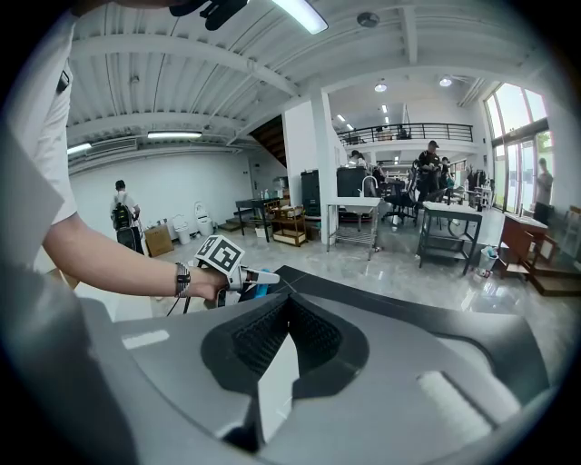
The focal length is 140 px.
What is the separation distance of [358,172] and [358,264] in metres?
1.53

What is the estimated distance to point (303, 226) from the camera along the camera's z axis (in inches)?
100.90

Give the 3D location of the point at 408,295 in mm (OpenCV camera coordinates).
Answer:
(1182, 682, 1036)

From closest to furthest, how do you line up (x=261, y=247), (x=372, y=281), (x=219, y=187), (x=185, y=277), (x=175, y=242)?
(x=185, y=277)
(x=372, y=281)
(x=261, y=247)
(x=175, y=242)
(x=219, y=187)

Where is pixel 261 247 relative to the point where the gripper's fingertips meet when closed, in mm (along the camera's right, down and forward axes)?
(-536, 330, 2460)

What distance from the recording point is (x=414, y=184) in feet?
6.10

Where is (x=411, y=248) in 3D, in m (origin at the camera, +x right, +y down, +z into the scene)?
(1.808, 0.315, 1.651)

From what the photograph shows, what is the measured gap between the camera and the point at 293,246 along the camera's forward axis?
242.0cm

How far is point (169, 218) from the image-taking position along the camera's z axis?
10.476 ft

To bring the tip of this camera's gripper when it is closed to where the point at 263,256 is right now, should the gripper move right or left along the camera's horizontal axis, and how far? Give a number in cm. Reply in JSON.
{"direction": "left", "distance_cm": 43.4}

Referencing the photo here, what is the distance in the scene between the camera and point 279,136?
10.997 ft

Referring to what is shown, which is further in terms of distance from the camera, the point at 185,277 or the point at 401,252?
the point at 401,252

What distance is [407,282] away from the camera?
119.1 cm

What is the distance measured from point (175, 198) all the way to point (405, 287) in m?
5.24

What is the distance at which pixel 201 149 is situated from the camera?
10.928ft

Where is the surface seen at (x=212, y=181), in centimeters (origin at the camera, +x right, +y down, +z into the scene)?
(-255.4, -152.1, 406.4)

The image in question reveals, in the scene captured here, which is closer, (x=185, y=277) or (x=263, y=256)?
(x=185, y=277)

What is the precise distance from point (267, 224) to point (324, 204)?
4.618 ft

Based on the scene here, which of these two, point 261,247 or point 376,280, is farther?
point 261,247

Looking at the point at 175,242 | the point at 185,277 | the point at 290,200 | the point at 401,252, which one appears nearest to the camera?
the point at 185,277

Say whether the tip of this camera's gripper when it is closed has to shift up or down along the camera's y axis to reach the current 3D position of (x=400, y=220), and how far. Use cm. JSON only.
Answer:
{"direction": "up", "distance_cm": 18.9}

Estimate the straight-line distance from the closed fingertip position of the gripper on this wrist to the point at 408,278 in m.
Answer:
1.86

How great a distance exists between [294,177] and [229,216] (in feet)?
10.05

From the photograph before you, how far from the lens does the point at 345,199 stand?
2.05 meters

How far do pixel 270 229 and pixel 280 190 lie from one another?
1.25m

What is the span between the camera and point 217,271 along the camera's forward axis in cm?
27.2

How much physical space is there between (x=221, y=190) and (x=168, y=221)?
1.97 m
